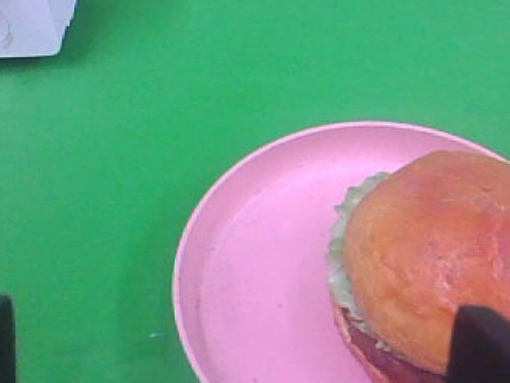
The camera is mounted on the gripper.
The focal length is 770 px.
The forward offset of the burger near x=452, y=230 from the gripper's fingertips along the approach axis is 7 inches.
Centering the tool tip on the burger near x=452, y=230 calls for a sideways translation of 4 inches to the right.
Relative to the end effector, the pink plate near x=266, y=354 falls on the right.
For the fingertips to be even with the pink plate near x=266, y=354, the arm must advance 9 inches.
